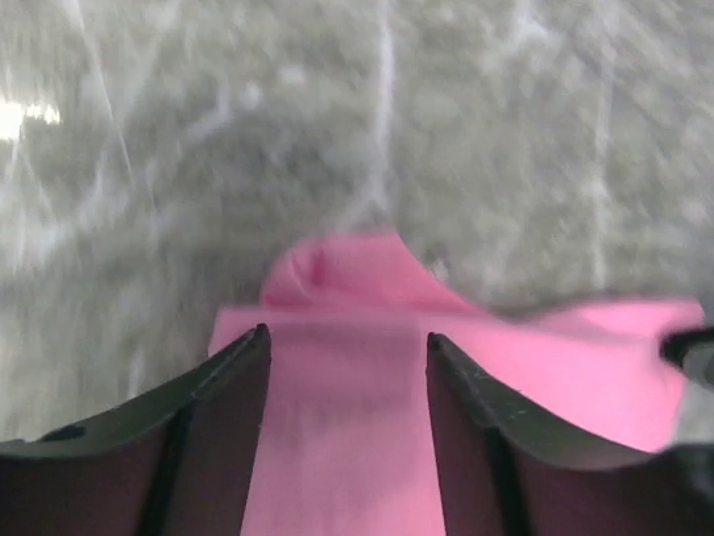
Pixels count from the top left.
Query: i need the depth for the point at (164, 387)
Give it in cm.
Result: It's about 9.9 cm away.
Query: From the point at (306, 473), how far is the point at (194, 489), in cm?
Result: About 8.8 cm, straight-line.
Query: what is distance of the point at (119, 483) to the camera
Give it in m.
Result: Its depth is about 0.064 m.
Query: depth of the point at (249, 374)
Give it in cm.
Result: Its depth is about 12.9 cm.
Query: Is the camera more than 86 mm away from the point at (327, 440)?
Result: Yes
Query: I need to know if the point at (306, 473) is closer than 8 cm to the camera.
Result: No
